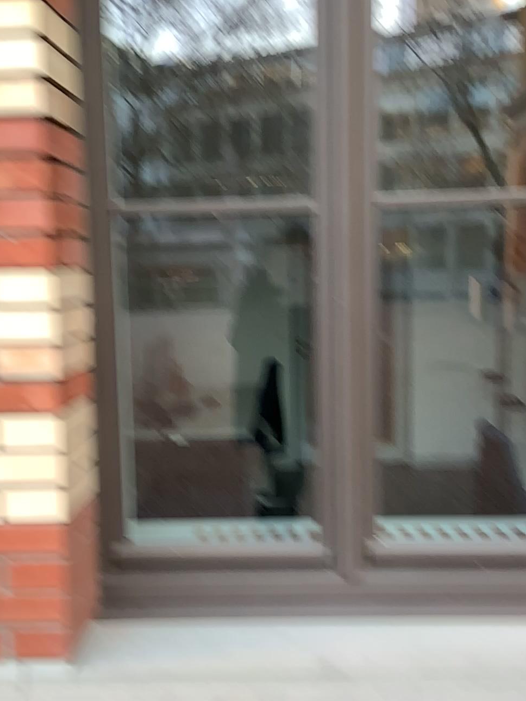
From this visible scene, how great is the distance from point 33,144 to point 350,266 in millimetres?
684

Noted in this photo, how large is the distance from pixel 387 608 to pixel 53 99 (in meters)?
1.26

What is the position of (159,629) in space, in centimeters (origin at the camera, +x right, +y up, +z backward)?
(-22, -59, -183)

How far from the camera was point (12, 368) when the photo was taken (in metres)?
1.67

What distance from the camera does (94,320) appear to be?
66.6 inches

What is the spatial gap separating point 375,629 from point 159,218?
3.24ft

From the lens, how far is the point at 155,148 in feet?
6.17

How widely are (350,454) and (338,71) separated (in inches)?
31.8

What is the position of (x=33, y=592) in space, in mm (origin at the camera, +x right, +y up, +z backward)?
(-452, -476, -1697)

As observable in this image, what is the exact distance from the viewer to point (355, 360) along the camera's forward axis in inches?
72.7

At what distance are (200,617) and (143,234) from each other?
84 centimetres

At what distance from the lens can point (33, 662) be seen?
171cm

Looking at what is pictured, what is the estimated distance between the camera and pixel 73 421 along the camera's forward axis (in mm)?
1684

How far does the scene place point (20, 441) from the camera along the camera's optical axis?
5.50 feet

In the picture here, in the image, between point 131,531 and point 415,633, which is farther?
point 131,531

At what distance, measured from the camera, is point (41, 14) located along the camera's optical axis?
1.63 meters

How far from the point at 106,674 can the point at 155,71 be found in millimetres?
1258

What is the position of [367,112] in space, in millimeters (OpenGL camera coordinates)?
(220, 502, -1813)

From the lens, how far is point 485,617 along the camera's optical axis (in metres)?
1.82
